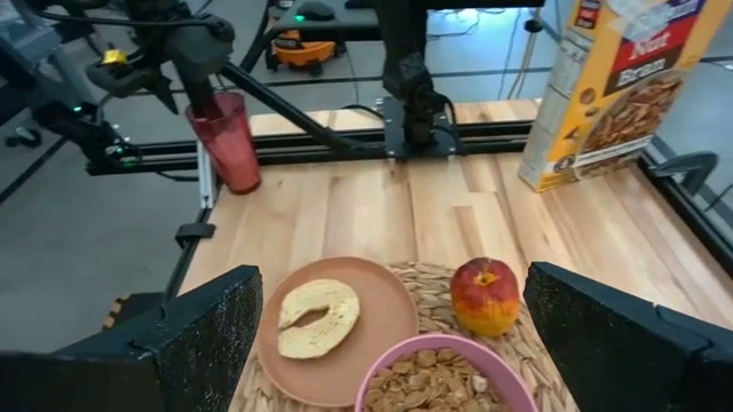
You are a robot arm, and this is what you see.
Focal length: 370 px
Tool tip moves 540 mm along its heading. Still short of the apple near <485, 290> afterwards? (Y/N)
N
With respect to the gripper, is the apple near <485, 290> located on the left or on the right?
right
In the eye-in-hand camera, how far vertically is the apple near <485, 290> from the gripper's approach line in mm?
down 154
